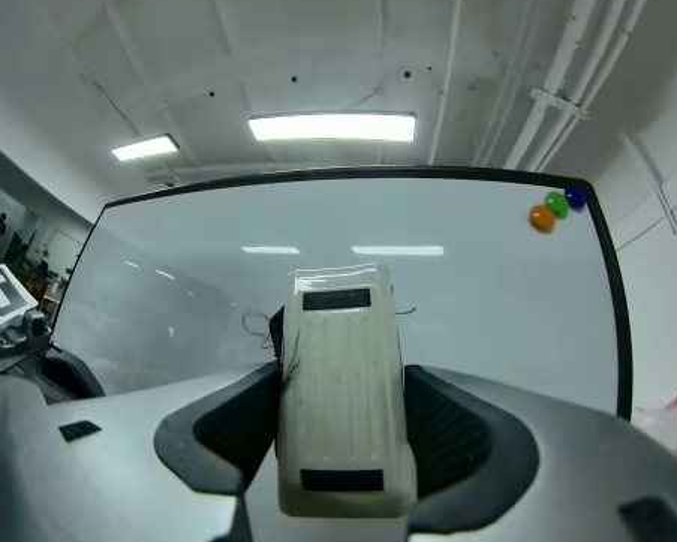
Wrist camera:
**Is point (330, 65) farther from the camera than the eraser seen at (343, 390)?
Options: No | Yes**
Yes

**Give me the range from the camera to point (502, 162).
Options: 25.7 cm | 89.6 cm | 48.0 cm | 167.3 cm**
167.3 cm

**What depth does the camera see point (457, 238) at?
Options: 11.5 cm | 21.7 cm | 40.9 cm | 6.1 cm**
21.7 cm

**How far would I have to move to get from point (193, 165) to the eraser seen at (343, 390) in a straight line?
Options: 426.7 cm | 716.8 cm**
426.7 cm

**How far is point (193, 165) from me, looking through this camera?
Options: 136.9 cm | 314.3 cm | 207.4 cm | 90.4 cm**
314.3 cm

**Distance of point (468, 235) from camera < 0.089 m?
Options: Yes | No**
No

